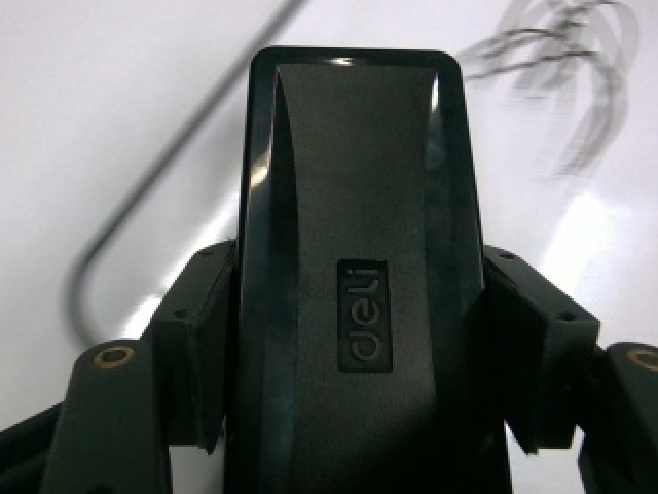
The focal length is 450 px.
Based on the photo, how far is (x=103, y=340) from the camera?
113 mm

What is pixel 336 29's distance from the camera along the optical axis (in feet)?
0.487

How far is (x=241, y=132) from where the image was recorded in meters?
0.134

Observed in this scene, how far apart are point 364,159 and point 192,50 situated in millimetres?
92

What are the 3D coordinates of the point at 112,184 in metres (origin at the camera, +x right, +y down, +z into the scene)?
(-0.064, -0.018, 0.129)

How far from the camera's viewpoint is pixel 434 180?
0.087 meters

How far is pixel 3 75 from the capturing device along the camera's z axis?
0.138m

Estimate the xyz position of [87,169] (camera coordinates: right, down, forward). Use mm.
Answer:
(-72, -23, 130)

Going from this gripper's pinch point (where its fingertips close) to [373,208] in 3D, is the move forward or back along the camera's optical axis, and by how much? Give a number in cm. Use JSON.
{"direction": "back", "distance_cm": 3.0}

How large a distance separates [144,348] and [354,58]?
0.070 metres

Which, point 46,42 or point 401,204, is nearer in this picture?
point 401,204

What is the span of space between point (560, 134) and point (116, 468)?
5.70 inches

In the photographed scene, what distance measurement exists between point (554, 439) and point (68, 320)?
0.113 meters

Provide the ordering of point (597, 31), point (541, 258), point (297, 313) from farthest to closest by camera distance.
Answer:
point (597, 31) > point (541, 258) > point (297, 313)

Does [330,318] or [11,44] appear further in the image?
[11,44]

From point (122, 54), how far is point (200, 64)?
0.085 feet

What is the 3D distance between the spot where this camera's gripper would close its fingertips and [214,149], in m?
0.057

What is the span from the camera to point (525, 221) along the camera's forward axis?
129 millimetres

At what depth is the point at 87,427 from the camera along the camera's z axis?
0.049m

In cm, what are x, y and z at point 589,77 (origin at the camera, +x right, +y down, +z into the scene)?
(8.5, -5.5, 14.7)

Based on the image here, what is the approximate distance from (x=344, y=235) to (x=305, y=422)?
3.3 cm

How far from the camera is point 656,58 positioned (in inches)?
5.98

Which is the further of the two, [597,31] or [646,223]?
[597,31]

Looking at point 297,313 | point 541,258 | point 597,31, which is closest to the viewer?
point 297,313

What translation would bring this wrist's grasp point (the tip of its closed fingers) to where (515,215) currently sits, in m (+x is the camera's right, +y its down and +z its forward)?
(0.048, -0.017, 0.016)

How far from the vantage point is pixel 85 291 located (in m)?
0.116

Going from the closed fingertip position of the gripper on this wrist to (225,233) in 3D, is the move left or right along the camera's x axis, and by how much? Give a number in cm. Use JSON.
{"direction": "left", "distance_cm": 3.4}
